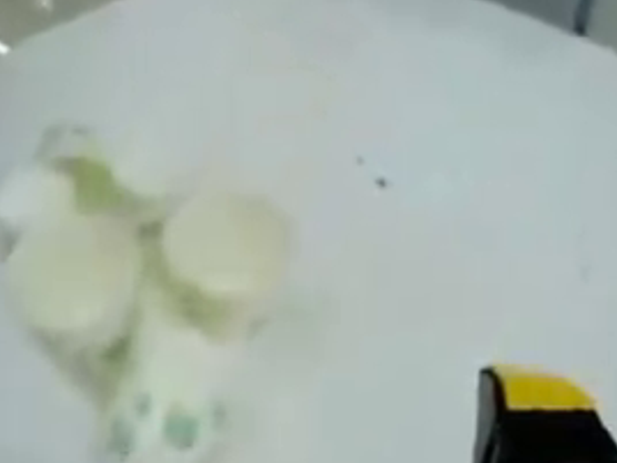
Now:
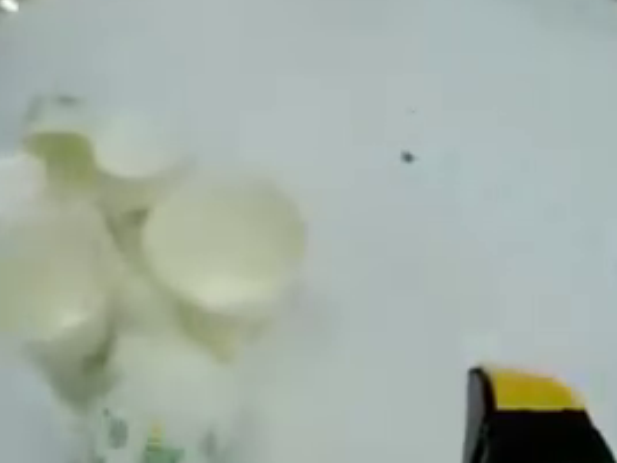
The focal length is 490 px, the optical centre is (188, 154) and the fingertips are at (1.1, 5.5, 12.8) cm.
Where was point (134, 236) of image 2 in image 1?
[153, 244]
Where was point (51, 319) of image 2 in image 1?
[83, 312]
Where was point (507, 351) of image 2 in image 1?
[494, 349]
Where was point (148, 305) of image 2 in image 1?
[162, 306]
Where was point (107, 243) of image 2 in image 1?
[130, 247]
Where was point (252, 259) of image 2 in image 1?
[254, 265]
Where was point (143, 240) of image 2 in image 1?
[161, 246]
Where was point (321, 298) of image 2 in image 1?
[310, 304]
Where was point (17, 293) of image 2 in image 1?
[55, 287]
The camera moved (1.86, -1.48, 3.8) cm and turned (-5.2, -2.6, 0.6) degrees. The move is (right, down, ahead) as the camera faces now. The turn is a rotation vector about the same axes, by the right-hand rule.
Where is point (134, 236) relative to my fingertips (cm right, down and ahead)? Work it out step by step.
Same point in image 1: (153, 244)
Lens distortion: small
Without the rotation = (153, 244) rotated by (5.2, 2.6, -0.6) degrees = (176, 199)
Shift in x = 176 - 134 = 42 px
Pixels from centre = 176 - 188 = -12 px
Depth = (focal length * move right - pixels from centre * move ahead) / shift = (490 * 1.86 - (-12) * 3.8) / 42 = (911.4 - (-45.6)) / 42 = 957 / 42 = 22.8 cm
Right of the camera = (x - centre x) * depth / focal length = (134 - 188) * 22.8 / 490 = -2.5 cm
Down from the camera = (y - centre y) * depth / focal length = (236 - 154) * 22.8 / 490 = 3.8 cm
From the fingertips = (right, down, depth) - fingertips = (-2.5, 3.8, 22.8) - (1.1, 5.5, 12.8) = (-3.6, -1.7, 10.0) cm
Between the fingers? no
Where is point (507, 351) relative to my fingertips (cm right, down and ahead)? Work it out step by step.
Same point in image 1: (494, 349)
Lens distortion: too large to triangulate
Estimated depth ≈ 22.7 cm
Right of the camera ≈ 18.8 cm
Down from the camera ≈ 11.6 cm
From the fingertips = (right, down, depth) - fingertips = (18.8, 11.6, 22.7) - (1.1, 5.5, 12.8) = (17.7, 6.1, 9.9) cm
Between the fingers? no
